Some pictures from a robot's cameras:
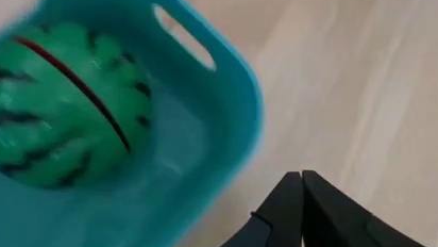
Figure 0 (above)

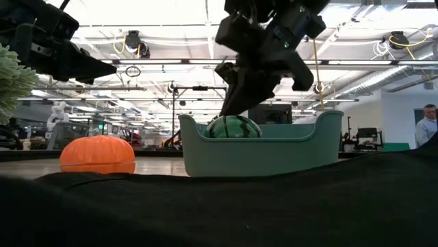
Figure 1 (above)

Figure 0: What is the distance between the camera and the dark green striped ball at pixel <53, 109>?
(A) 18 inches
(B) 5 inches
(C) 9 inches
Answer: B
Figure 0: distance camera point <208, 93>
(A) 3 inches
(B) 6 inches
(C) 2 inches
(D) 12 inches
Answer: B
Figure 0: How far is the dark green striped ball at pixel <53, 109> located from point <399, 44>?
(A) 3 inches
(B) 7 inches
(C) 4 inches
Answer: B
